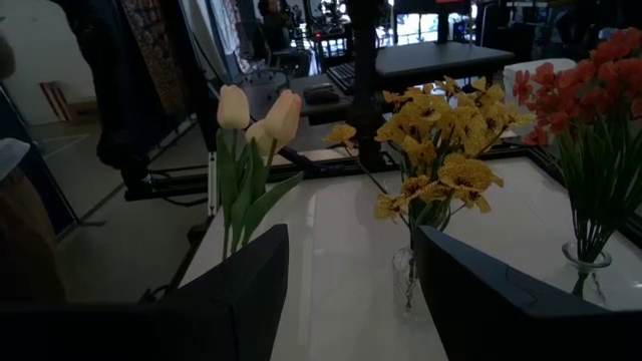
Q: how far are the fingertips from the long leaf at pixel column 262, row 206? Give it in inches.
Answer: Roughly 8.7 inches.
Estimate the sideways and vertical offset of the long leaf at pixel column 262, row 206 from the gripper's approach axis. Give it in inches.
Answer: Left by 2.8 inches; down by 3.1 inches.
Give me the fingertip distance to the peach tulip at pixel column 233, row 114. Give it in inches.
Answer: Roughly 9.8 inches.
